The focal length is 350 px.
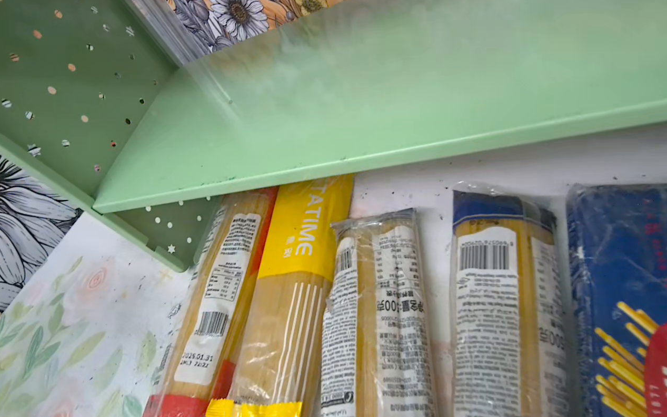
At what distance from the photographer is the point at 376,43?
0.883 ft

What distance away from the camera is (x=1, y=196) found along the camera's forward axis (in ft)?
1.982

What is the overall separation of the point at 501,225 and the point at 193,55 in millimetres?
798

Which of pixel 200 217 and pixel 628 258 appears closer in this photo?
pixel 628 258

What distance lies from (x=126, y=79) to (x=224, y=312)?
9.85 inches

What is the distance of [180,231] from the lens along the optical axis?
416 mm

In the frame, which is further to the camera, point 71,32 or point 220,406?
point 71,32

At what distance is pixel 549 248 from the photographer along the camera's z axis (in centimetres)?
23.1

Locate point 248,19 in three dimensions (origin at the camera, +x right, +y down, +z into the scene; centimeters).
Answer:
(-16.0, -33.0, 70.2)

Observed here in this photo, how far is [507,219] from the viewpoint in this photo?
0.791 feet

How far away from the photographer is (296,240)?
326mm

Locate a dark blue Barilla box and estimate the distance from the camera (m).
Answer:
[666, 339], 0.163 m

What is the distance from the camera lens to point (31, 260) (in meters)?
0.638

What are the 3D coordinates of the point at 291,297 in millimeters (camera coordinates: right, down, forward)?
(-35, 70, 291)

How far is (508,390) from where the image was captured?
18.3 cm

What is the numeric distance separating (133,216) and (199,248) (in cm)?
8.3

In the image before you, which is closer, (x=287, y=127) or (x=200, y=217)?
(x=287, y=127)

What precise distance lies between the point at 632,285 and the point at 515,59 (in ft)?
0.426
